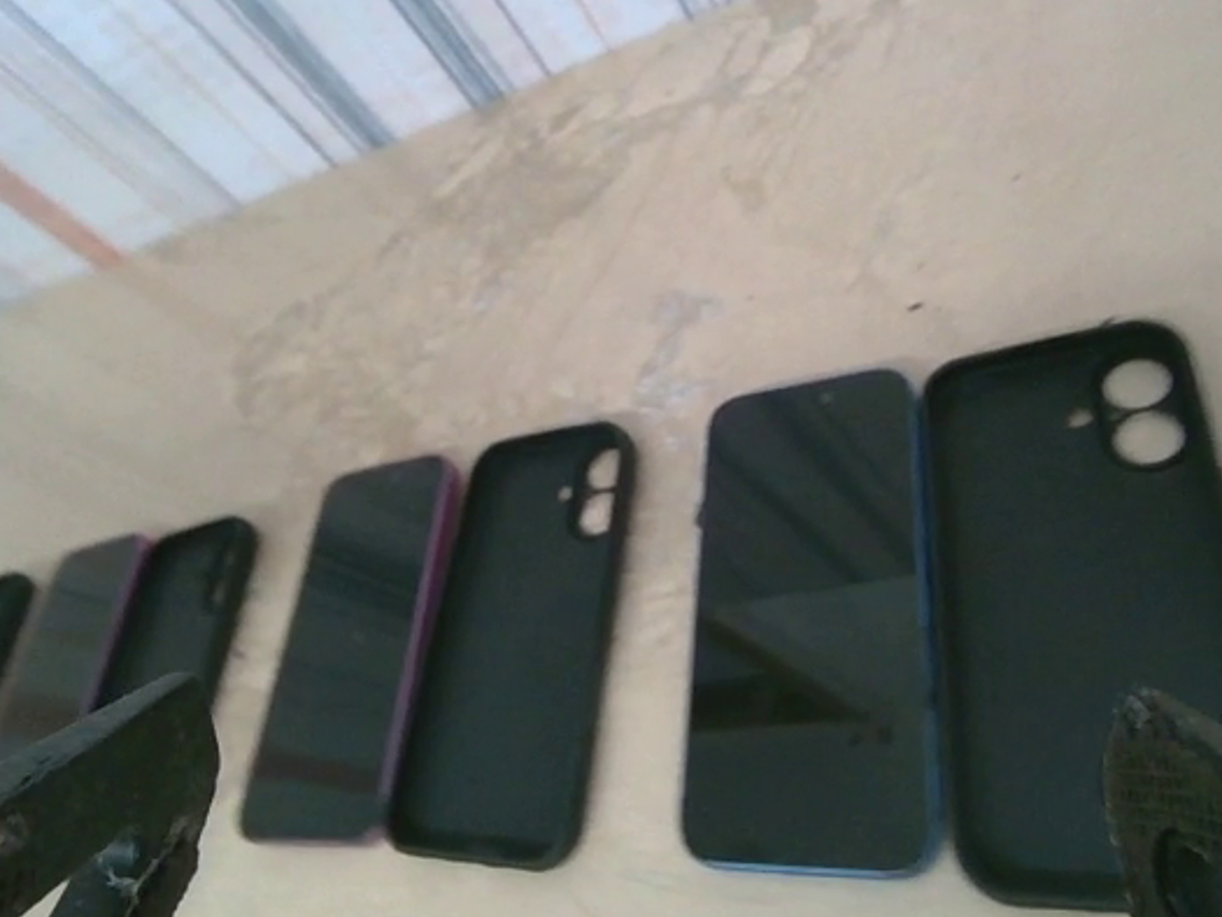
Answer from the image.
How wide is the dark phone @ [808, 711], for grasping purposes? 6.7 cm
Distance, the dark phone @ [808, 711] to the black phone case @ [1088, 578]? 8.2 cm
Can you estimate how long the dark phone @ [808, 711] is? 14.5 cm
